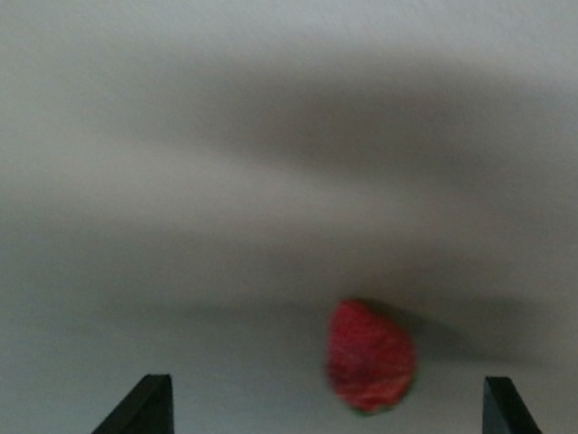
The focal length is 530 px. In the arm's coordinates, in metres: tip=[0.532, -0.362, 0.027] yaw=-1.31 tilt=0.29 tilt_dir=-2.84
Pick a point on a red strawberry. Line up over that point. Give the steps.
Red strawberry: pixel (372, 353)
Where the gripper would land: (332, 343)
Error right in the picture ≈ 0.014 m
Error up in the picture ≈ -0.002 m
Picture right, in the arm's axes = (cos(yaw), sin(yaw)) = (cos(-1.31), sin(-1.31)) = (0.258, -0.966)
Picture up, in the arm's axes = (-sin(yaw), cos(yaw)) = (0.966, 0.258)
Move = error right × picture right + error up × picture up = 0.014 × (0.258, -0.966) + (-0.002) × (0.966, 0.258) = (0.002, -0.014) m
Goal = tip + move = (0.532, -0.362) + (0.002, -0.014) = (0.534, -0.376) m
Distance to move = √(0.002² + (-0.014)²) = 0.014 m
Already lined up (within 0.02 m)? 0.014 < 0.02, so yes
